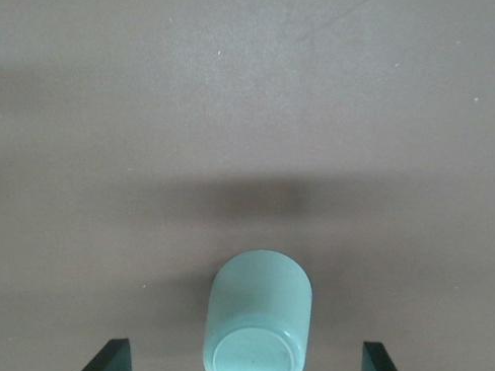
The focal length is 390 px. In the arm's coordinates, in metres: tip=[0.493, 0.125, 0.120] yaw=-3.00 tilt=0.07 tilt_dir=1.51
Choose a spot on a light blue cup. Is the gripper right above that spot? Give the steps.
Light blue cup: at (261, 292)
Where the gripper would land: (258, 291)
Error right in the image ≈ 0.002 m
Error up in the image ≈ -0.002 m
Image right, in the arm's axes = (cos(yaw), sin(yaw)) = (cos(-3.00), sin(-3.00)) = (-0.990, -0.141)
Image up, in the arm's axes = (-sin(yaw), cos(yaw)) = (0.141, -0.990)
Move = error right * image right + error up * image up = 0.002 * (-0.990, -0.141) + (-0.002) * (0.141, -0.990) = (-0.002, 0.002) m
Target = tip + move = (0.493, 0.125) + (-0.002, 0.002) = (0.491, 0.127) m
Length of the move = sqrt((-0.002)^2 + 0.002^2) = 0.003 m
Lined up (within 0.02 m)? 0.003 < 0.02, so yes
